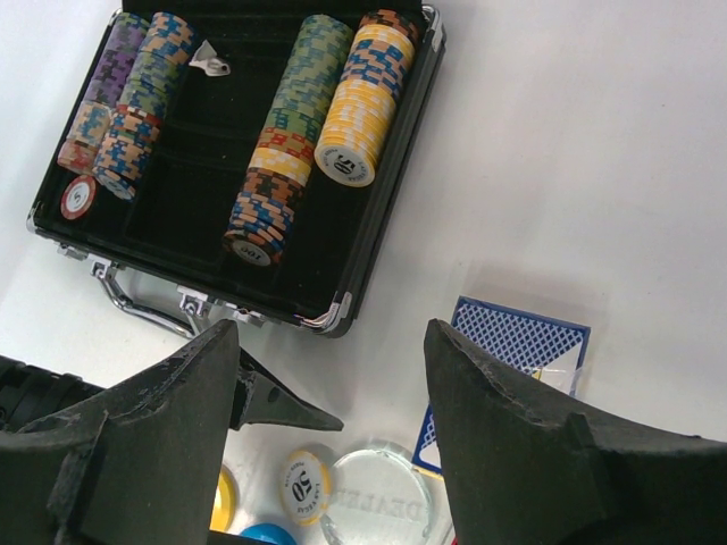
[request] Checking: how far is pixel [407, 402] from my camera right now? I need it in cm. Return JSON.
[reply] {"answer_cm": 27.8}
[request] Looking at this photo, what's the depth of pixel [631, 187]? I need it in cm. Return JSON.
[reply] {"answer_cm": 26.4}
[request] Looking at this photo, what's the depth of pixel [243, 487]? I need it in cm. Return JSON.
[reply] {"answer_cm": 30.2}
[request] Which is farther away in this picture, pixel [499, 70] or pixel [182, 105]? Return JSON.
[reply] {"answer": "pixel [182, 105]"}
